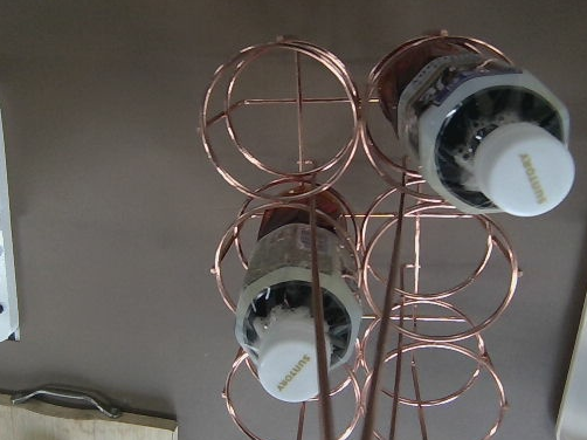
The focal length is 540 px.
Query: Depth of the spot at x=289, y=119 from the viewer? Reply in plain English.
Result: 46.0 centimeters.
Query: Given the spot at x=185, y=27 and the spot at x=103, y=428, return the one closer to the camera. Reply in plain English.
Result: It's the spot at x=185, y=27.
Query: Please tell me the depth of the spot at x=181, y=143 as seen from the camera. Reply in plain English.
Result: About 47.5 centimeters.
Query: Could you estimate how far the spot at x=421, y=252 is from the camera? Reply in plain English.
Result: Approximately 48.7 centimeters.
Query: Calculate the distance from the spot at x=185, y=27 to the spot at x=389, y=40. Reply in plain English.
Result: Straight line: 16.6 centimeters.
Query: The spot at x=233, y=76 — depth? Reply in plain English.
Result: It's about 44.8 centimeters away.
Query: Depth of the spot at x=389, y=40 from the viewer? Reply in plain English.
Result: About 43.2 centimeters from the camera.
